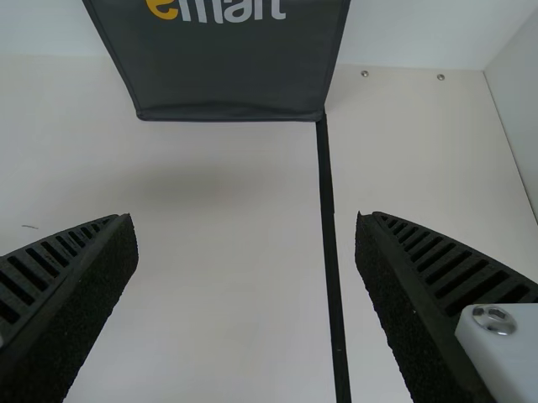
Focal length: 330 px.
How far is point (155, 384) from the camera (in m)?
0.371
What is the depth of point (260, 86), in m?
0.466
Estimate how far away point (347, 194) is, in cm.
48.5
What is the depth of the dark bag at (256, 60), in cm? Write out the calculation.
True size ≈ 28.9 cm
Edge pixels: (113, 60), (334, 60)
Size in the image = 334 − 113 = 221 px
Distance from the camera = focal length × true size ÷ size in the image = 330 × 28.9 ÷ 221 = 43.2 cm
